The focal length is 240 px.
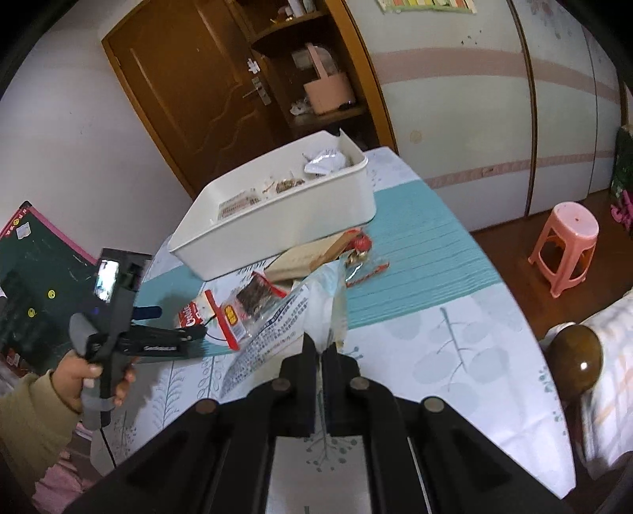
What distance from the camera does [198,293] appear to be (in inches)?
14.22

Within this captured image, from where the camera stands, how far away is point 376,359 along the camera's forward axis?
0.634ft

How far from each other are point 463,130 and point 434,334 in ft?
3.00

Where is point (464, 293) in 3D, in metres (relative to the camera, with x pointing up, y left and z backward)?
(-0.020, -0.141, -0.200)

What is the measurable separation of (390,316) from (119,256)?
0.913 ft

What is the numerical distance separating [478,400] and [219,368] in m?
0.26

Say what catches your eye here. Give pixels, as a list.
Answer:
- clear plastic bag (276, 316)

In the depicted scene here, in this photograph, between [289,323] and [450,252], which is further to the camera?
[450,252]

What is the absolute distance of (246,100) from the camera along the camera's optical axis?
1.11m

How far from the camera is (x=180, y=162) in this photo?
1348 millimetres

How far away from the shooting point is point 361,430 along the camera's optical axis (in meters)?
0.06

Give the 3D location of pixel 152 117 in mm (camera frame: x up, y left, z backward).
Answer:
(1022, 1089, -1071)

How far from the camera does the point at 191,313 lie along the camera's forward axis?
30.7cm

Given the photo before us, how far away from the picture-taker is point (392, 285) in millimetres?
239

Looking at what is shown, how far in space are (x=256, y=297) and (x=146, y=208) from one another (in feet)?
4.29

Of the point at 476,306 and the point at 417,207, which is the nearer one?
the point at 476,306

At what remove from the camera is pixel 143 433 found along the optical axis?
0.677 feet
